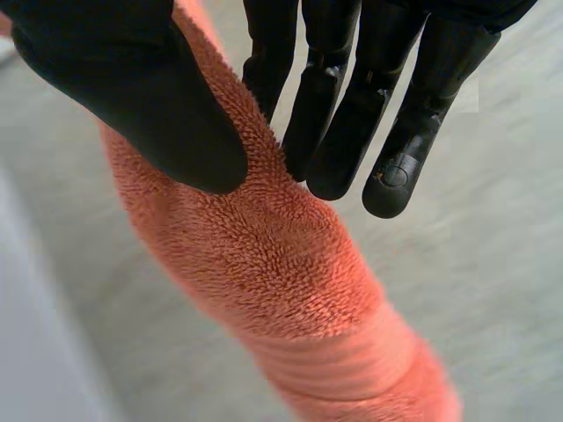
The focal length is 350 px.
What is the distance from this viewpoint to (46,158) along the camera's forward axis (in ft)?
2.17

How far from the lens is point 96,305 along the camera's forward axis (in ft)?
1.90

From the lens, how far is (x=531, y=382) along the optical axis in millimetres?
517

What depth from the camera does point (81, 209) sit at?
0.63 meters

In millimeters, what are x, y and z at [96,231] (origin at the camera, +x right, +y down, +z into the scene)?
(-325, 42, 616)

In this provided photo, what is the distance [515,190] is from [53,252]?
2.706ft

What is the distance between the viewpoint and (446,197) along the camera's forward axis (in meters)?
0.60

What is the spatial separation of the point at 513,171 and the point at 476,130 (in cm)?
9.8

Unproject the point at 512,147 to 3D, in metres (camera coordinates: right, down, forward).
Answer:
(0.428, -0.111, 0.628)

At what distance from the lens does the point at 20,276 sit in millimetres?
599

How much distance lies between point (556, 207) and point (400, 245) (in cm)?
28.4

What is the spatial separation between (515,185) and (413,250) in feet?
0.74

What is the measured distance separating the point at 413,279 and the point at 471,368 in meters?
0.15

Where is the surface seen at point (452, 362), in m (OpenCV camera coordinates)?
(0.268, 0.238, 0.528)

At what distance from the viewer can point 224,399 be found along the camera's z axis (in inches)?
20.85

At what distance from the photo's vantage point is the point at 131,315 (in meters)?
0.57

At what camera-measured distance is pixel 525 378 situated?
0.52 m

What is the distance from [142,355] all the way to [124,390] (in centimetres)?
5.7
